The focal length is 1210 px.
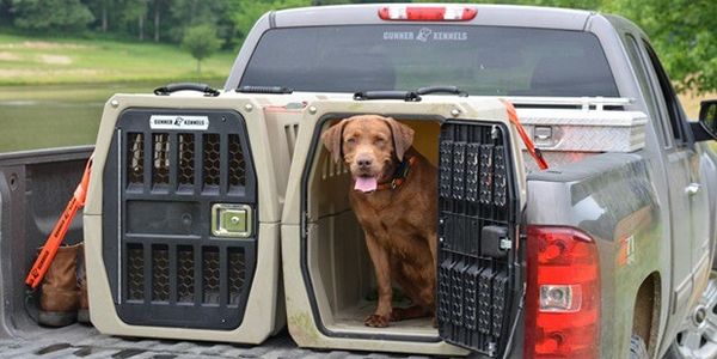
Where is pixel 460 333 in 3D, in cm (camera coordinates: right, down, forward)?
(33, 49, 386)

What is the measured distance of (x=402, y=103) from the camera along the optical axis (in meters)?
3.99

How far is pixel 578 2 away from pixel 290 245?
40.3 m

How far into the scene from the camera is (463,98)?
13.5 ft

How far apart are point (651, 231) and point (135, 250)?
188 centimetres

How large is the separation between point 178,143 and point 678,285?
99.3 inches

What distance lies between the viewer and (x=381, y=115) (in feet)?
13.4

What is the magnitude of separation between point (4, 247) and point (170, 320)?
2.29 ft

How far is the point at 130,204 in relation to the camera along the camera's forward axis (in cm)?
413

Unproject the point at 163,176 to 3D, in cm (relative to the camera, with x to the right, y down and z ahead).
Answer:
(-67, -1, 416)

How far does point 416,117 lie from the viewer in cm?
398

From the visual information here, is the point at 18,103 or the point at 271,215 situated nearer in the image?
the point at 271,215

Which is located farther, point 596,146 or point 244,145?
point 596,146

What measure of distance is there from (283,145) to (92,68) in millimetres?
67534

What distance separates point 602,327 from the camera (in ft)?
12.1

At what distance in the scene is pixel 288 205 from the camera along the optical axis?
4035 mm

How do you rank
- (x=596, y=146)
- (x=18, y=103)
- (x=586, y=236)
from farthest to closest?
(x=18, y=103) → (x=596, y=146) → (x=586, y=236)

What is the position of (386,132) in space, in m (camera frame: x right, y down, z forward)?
(0.10, -0.17, 4.23)

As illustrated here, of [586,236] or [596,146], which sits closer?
[586,236]

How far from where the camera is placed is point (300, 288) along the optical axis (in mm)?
4098

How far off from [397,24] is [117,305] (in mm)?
2104

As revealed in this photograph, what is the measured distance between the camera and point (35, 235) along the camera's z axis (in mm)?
4605

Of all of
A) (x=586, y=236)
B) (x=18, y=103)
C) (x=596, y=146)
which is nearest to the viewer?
(x=586, y=236)
